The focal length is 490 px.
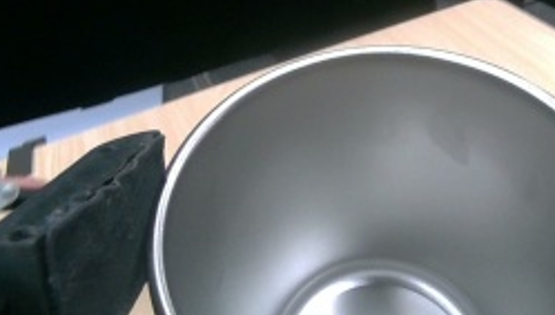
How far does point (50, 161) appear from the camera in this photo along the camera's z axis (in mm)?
454

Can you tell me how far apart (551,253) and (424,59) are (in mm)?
47

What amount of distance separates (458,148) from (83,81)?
105.1cm

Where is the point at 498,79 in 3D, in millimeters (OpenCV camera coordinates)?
(45, -16, 94)

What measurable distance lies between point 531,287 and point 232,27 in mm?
1079

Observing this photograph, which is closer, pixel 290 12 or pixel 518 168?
pixel 518 168

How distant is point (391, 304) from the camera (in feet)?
0.382

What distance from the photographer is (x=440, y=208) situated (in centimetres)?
11.3

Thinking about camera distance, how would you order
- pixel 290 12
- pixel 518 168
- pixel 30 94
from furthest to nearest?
1. pixel 290 12
2. pixel 30 94
3. pixel 518 168

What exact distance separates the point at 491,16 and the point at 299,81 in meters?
0.507

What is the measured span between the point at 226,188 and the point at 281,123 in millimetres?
18

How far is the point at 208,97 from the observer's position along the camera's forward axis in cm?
49.6

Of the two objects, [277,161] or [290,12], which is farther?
[290,12]

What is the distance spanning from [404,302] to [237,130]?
58 mm

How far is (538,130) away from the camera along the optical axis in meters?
0.091

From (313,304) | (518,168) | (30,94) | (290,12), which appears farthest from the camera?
(290,12)

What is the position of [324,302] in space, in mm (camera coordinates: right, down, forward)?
(12, 34, 118)

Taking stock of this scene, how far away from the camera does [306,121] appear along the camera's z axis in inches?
4.31

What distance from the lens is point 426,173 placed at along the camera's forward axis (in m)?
0.113

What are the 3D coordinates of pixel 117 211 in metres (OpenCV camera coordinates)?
(-0.024, 0.008, 0.077)

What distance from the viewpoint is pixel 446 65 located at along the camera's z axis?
0.099 m

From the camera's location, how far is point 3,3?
0.898 metres

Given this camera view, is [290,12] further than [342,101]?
Yes
